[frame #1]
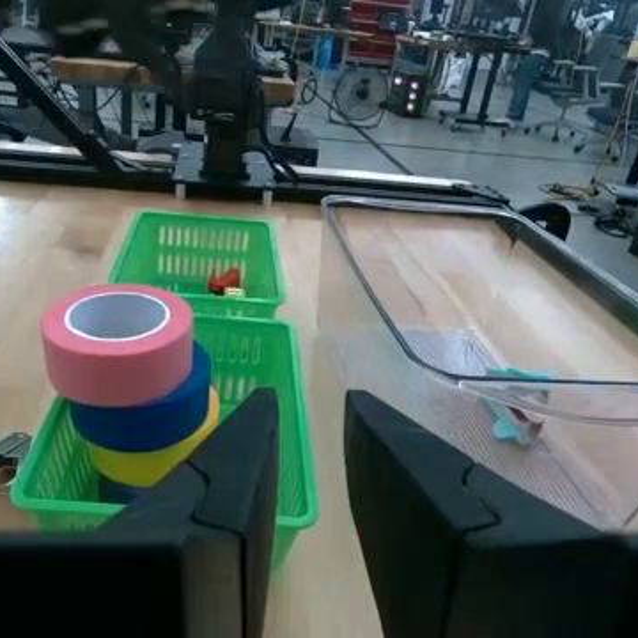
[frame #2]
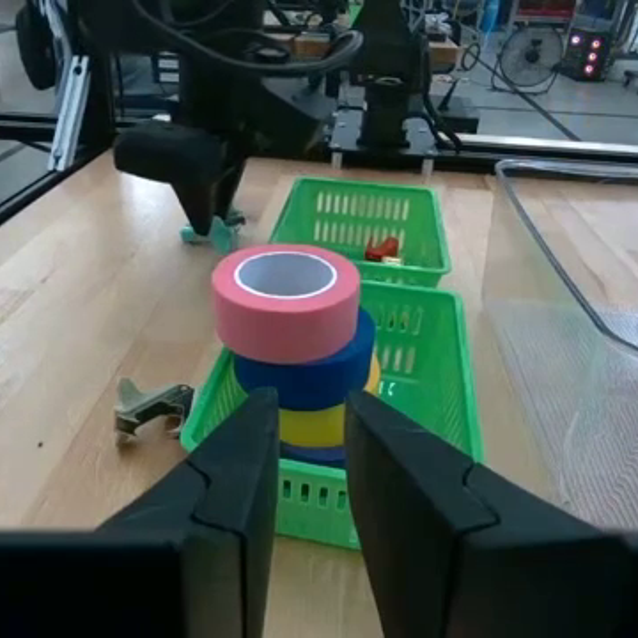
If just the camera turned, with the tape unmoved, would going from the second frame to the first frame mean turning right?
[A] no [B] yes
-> B
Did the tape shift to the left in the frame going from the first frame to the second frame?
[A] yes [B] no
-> B
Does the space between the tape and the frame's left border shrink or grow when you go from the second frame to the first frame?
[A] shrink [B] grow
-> A
